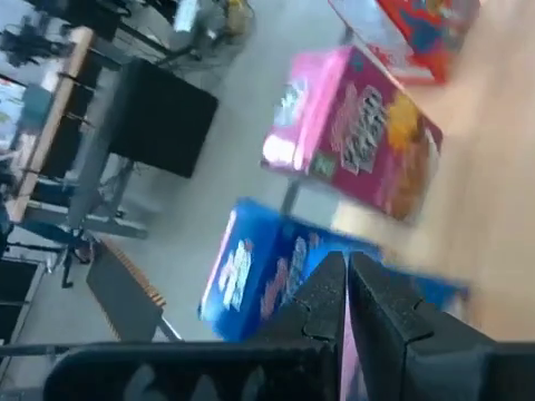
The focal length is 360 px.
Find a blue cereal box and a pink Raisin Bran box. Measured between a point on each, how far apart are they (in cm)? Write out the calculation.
Blue cereal box: pixel (276, 246), depth ~ 18.6 cm
Pink Raisin Bran box: pixel (352, 137), depth ~ 19.9 cm
Difference across the image ~ 7.1 cm
Depth difference = 19.9 - 18.6 = 1.3 cm
Straight-line distance = sqrt(difference across the image**2 + depth difference**2) = sqrt(7.1**2 + 1.3**2) = 7.2 cm
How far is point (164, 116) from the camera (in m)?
2.17
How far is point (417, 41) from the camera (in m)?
0.24
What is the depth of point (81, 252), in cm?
330.1
